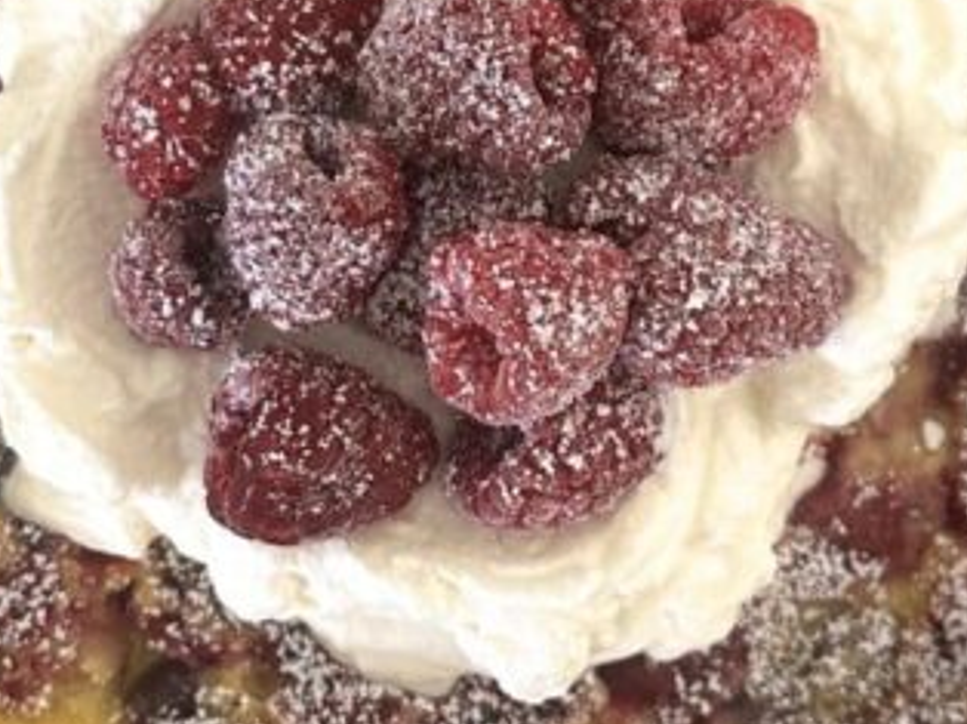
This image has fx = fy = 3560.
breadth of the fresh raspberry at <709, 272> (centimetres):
2.1
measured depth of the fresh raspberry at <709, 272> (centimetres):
35.6
